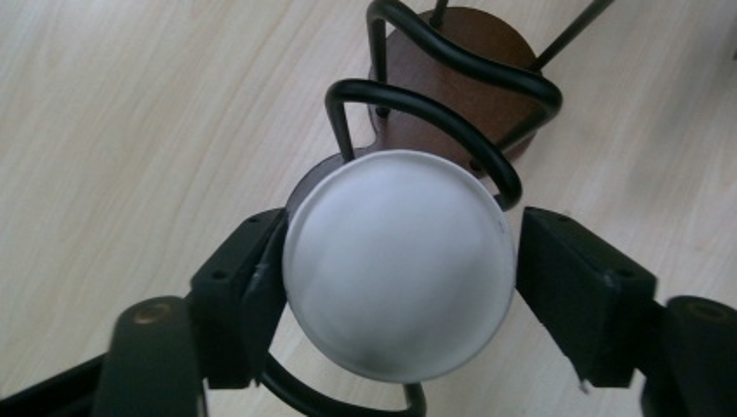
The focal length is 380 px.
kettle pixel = Not visible.
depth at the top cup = 83 mm.
